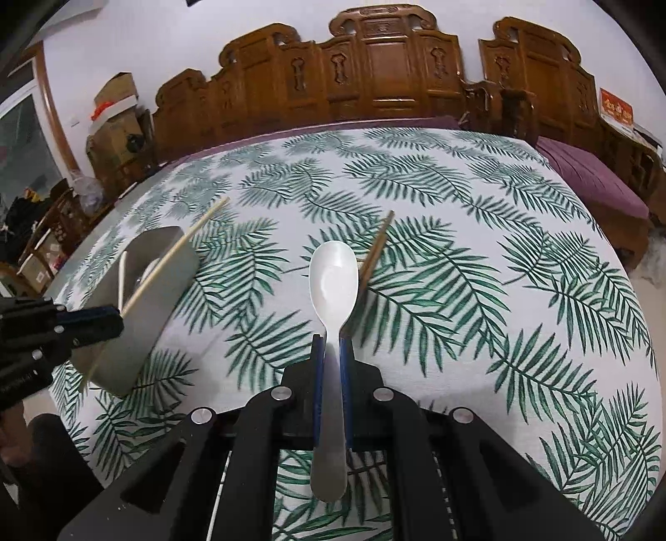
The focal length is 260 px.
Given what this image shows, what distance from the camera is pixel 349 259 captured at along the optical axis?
0.558 ft

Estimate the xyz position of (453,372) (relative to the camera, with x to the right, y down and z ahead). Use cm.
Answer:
(8.5, 6.4, 15.6)

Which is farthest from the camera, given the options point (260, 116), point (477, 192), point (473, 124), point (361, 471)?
point (260, 116)

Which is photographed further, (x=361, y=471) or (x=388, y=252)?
(x=388, y=252)

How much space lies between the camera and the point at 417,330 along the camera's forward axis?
18.5 cm

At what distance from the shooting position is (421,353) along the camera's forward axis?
0.563ft

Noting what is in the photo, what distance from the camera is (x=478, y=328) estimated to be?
17.4 centimetres

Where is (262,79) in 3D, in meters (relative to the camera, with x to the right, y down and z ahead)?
(-0.384, -1.117, 1.063)

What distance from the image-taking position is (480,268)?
0.212 meters

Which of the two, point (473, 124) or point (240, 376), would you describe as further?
point (473, 124)

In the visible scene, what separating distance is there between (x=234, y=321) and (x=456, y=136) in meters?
0.575

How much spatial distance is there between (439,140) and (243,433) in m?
0.575

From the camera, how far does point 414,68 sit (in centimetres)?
84.0

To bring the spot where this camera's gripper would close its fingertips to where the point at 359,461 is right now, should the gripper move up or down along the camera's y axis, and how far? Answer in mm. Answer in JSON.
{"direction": "down", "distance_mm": 75}

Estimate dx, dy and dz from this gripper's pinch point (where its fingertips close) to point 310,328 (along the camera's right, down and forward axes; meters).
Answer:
(-0.018, 0.002, 0.077)

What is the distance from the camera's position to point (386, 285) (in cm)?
22.1

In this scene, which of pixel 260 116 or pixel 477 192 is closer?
pixel 477 192

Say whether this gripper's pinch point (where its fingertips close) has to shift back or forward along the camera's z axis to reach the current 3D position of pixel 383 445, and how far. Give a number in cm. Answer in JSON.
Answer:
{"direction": "back", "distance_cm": 6.2}

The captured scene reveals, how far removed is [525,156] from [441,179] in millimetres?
268

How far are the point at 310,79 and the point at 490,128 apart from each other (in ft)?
3.161

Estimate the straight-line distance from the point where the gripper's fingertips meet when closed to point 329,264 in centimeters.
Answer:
6.3

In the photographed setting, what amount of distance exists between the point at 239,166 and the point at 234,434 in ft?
1.977

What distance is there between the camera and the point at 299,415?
2.85 inches

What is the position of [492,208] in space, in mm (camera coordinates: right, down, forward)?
(204, -92, 270)

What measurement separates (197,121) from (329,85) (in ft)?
3.098

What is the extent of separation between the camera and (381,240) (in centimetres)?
26.1

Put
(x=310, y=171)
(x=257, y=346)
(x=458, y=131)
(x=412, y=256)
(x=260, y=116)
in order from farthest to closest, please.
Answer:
(x=260, y=116) → (x=458, y=131) → (x=310, y=171) → (x=412, y=256) → (x=257, y=346)
